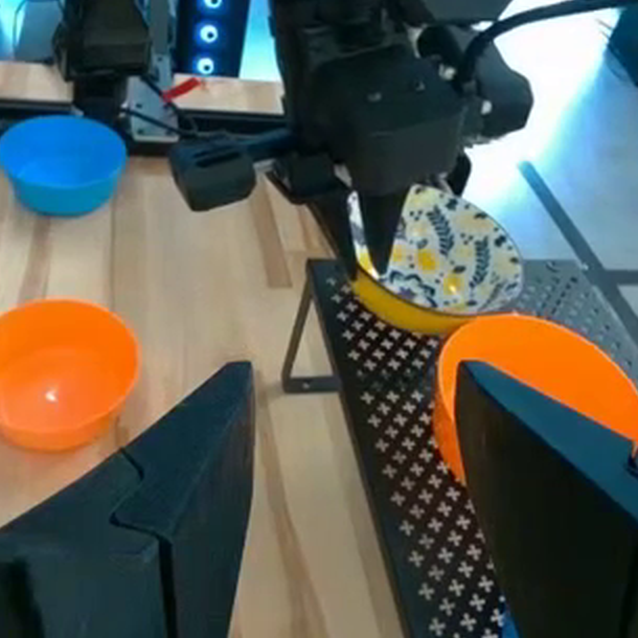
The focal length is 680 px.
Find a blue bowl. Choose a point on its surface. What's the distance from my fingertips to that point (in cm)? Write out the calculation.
Where the fingertips would meet: pixel (372, 399), depth ≈ 10.9 cm
Blue bowl: pixel (61, 153), depth ≈ 69.4 cm
Forward = object depth - fingertip depth = 69.4 - 10.9 = 58.5 cm
Right of the fingertips ≈ -26.0 cm
Down from the fingertips ≈ -15.1 cm
Straight-line distance = √(forward² + right² + down²) = √(58.5² + (-26.0)² + (-15.1)²) = 65.8 cm
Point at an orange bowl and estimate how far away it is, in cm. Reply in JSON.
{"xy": [51, 358], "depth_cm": 52.8}
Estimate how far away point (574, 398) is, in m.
0.40
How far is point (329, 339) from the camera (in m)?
0.43
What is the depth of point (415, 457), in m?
0.38
